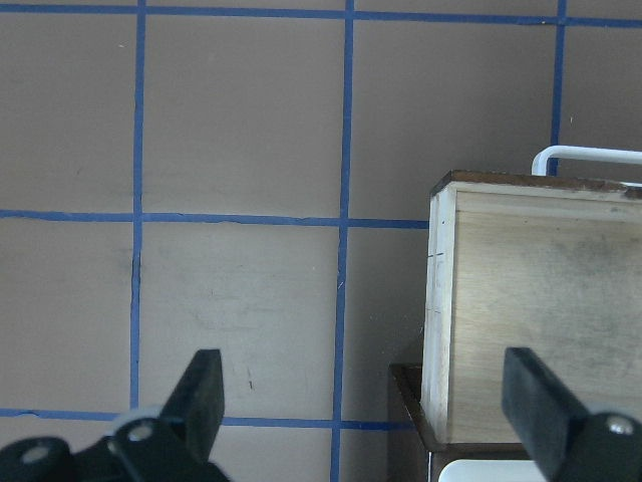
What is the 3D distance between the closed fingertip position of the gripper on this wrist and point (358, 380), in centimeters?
40.9

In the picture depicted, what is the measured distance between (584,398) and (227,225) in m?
0.401

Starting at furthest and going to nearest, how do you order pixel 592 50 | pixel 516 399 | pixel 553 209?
pixel 592 50, pixel 553 209, pixel 516 399

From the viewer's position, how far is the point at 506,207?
1.392ft

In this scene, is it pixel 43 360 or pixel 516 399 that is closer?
pixel 516 399

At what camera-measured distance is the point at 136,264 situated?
0.546 metres

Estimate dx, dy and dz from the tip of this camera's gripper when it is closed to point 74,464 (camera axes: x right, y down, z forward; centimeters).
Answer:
(-6.4, 0.8, -6.3)

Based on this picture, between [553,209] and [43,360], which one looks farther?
[43,360]

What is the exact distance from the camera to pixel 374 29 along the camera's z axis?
53.8cm

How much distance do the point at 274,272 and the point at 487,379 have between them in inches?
10.06

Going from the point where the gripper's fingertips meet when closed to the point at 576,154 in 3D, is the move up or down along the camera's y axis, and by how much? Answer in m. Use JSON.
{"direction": "up", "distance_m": 0.113}

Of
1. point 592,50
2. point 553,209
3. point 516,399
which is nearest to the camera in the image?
point 516,399

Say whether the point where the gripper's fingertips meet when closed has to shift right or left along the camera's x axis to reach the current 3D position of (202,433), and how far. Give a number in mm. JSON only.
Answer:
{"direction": "left", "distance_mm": 45}

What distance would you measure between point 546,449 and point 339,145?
459mm

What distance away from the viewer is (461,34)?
53.8 centimetres

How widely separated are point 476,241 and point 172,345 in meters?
0.361

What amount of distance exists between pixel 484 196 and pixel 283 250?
0.783 ft

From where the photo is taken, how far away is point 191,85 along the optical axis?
540 mm

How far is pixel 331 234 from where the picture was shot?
0.544 m

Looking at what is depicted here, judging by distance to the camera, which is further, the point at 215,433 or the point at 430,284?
the point at 430,284

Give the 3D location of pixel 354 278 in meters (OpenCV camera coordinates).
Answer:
(0.030, 0.045, 0.545)

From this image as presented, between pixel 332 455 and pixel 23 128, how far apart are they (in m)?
0.525

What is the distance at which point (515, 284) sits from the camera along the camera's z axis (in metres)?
0.429

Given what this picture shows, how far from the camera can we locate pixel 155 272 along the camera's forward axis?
54.6cm

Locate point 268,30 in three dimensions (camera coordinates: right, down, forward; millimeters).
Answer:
(-70, -240, 538)

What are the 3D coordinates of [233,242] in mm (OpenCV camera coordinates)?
(-111, 3, 545)

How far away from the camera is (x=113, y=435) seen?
0.098 metres
